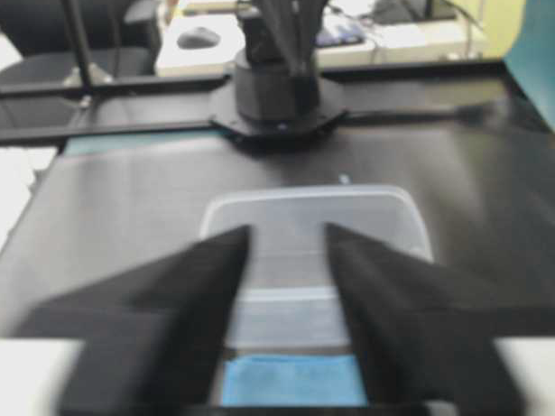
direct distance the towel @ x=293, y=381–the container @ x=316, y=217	7 inches
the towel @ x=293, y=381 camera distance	18 inches
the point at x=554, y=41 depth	31 inches
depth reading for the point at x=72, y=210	26 inches
